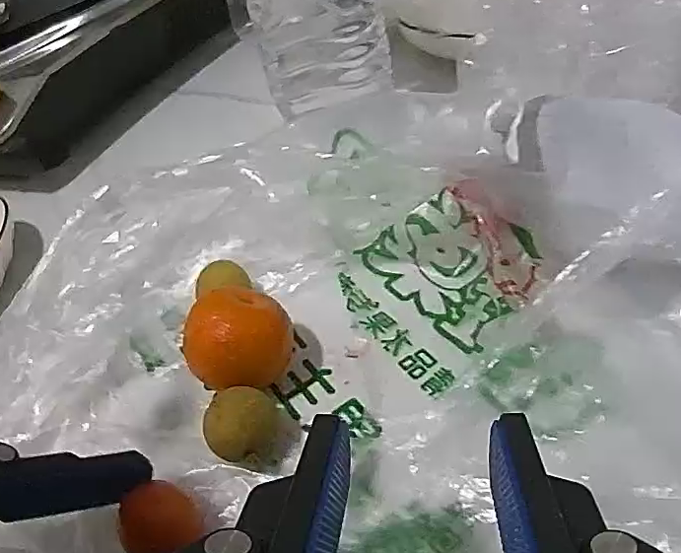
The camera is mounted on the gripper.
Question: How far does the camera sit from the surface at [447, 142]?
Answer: Its depth is about 197 millimetres.

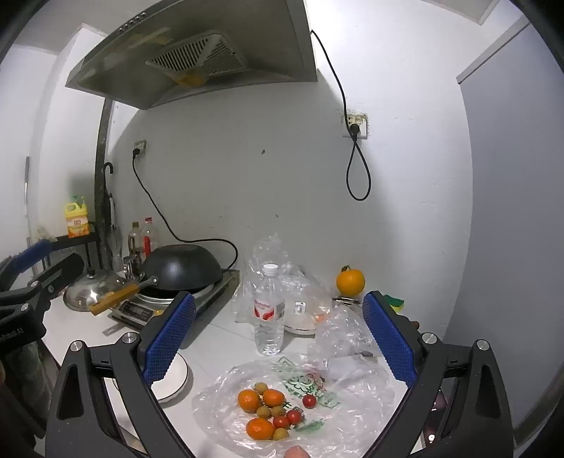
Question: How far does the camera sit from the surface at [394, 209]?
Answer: Its depth is about 685 millimetres.

